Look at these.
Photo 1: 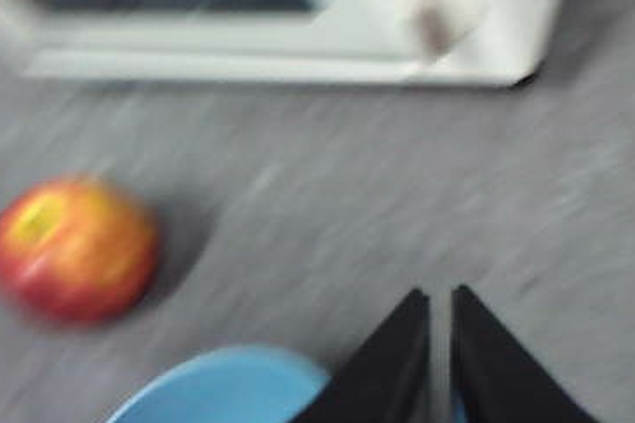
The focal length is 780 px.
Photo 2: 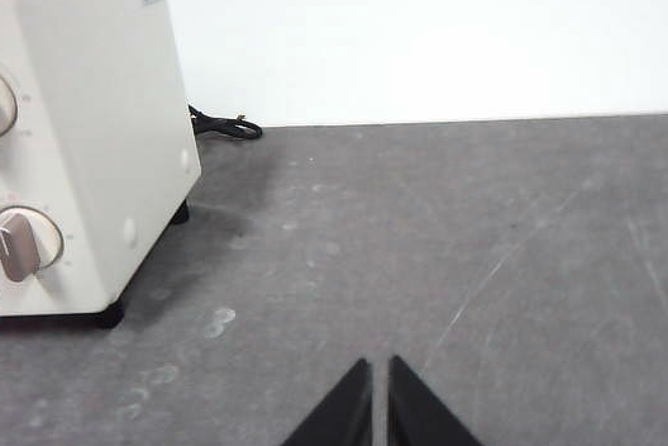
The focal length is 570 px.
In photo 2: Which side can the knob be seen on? Left.
